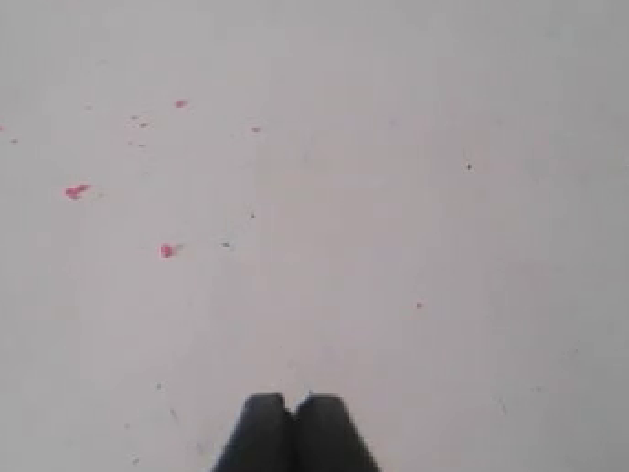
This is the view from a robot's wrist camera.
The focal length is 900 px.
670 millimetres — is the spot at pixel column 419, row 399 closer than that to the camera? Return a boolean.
true
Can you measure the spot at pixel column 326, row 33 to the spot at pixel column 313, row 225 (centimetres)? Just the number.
11.6
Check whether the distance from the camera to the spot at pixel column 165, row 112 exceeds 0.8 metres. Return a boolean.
false
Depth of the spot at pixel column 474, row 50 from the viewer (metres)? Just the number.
0.369
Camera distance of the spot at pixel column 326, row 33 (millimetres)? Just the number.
403
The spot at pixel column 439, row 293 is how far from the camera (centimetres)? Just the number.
29.3
